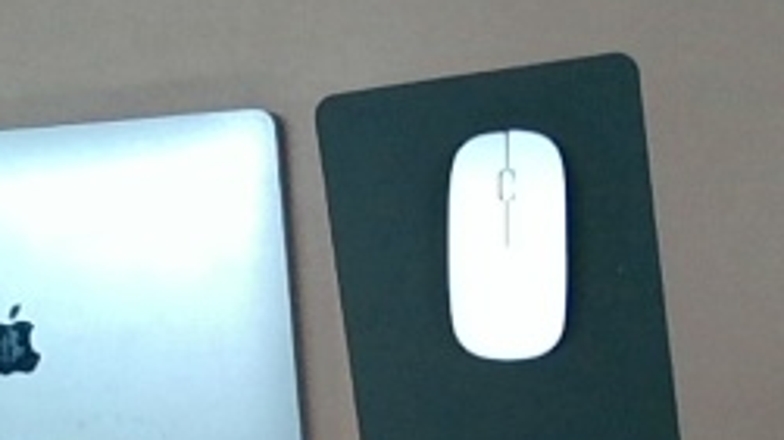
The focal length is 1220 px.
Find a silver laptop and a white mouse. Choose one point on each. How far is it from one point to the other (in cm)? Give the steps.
Silver laptop: at (20, 329), depth ≈ 63.4 cm
White mouse: at (507, 182), depth ≈ 59.3 cm
Difference in the image plane ≈ 26.3 cm
Depth difference = 63.4 - 59.3 = 4.1 cm
Straight-line distance = sqrt(difference in the image plane^2 + depth difference^2) = sqrt(26.3^2 + 4.1^2) = 26.6 cm
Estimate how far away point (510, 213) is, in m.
0.59
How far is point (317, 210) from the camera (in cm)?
62.1
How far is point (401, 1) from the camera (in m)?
0.60
